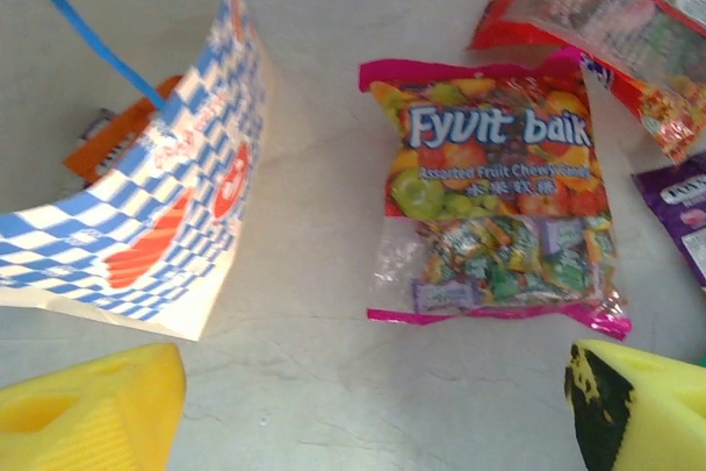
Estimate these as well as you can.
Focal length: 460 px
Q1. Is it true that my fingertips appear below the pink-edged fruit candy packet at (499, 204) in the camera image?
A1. Yes.

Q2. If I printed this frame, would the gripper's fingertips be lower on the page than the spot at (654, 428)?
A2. No.

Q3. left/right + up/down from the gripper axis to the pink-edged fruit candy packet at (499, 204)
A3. It's 10.0 cm right and 9.0 cm down in the gripper's frame.

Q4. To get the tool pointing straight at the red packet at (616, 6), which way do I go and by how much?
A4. Slide 21.6 cm right and 4.4 cm up.

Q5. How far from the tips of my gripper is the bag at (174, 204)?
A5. It measures 15.3 cm.

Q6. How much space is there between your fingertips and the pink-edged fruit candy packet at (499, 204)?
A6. My estimate: 27.8 cm.

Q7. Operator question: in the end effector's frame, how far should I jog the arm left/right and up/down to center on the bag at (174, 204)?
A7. The in-plane displacement from the gripper axis to the bag at (174, 204) amounts to 9.1 cm left and 2.6 cm down.

